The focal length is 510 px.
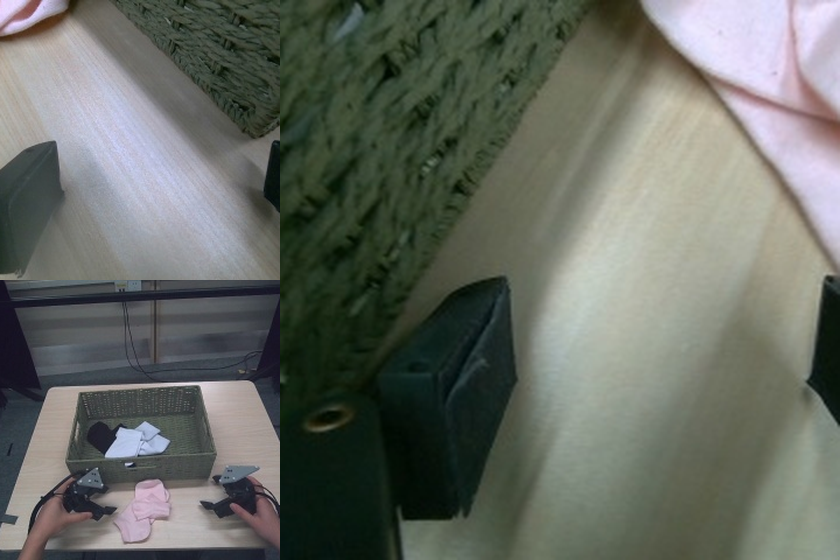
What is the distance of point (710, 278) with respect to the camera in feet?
0.367

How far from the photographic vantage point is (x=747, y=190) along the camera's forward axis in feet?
0.394

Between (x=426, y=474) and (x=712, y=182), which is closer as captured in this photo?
(x=426, y=474)

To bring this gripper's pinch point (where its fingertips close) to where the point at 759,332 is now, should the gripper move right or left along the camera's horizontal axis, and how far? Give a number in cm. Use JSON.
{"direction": "right", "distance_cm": 2.1}

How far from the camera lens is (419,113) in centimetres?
9.1

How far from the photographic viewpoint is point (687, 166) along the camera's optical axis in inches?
4.83

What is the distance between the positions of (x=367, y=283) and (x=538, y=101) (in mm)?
64

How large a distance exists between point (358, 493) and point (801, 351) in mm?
90

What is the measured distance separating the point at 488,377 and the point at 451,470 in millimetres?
16

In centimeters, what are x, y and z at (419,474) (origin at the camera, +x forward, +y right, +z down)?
(6.7, -1.8, 2.5)

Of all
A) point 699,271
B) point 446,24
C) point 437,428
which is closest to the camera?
point 437,428

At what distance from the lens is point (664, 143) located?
0.126 meters

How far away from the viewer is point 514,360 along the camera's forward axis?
0.344 feet

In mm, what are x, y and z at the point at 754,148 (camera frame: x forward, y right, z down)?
(125, 50, -34)

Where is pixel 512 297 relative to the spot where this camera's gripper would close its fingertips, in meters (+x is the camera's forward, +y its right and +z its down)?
(0.001, -0.033, -0.003)

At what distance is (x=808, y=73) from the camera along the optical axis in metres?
0.117

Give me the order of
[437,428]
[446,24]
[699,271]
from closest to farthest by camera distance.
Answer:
[437,428], [446,24], [699,271]

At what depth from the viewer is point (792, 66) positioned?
124 mm

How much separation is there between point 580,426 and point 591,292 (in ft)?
0.093

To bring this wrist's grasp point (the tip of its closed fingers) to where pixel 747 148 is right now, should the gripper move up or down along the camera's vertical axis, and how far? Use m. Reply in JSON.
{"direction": "up", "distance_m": 0.040}

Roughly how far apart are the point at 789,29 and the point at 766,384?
0.306 feet

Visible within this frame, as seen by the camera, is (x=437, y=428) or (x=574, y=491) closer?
(x=437, y=428)

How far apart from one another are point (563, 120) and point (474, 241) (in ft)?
0.130

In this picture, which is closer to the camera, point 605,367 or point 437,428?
point 437,428

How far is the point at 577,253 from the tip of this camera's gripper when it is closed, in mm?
23

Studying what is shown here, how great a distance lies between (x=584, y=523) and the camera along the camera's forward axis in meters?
0.095

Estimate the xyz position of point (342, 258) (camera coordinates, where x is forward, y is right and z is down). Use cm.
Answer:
(8.8, -3.6, -0.4)
